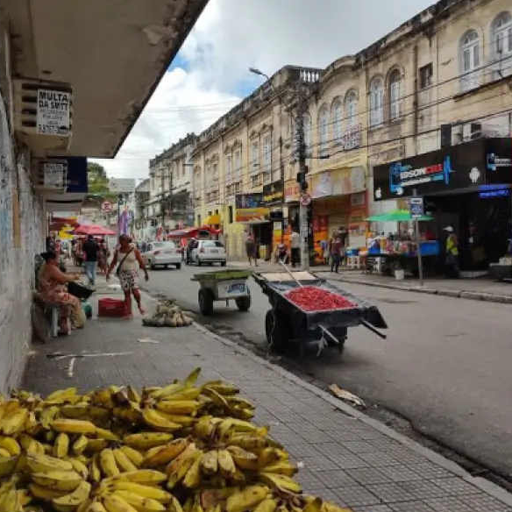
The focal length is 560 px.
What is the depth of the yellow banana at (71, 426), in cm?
254.1
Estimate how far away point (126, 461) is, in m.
2.388
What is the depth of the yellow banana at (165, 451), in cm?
242.4
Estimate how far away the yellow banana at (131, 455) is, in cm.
246.3
